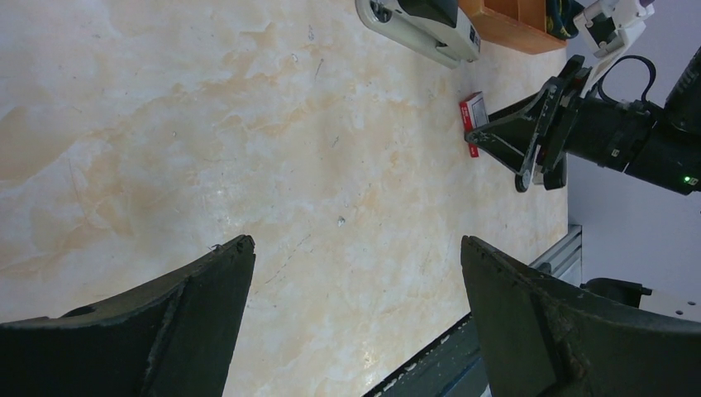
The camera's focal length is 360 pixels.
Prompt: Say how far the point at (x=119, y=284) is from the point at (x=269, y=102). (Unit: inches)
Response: Around 5.6 in, point to point.

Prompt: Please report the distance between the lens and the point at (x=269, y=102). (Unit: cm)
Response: I'd say 24.4 cm.

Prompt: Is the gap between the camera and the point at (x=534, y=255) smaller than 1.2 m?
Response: Yes.

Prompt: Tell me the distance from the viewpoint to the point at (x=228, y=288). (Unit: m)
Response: It's about 0.120 m away.

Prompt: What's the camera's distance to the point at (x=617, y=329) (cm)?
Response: Approximately 6.0 cm.

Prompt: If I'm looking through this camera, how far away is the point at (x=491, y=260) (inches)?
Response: Around 4.6 in.

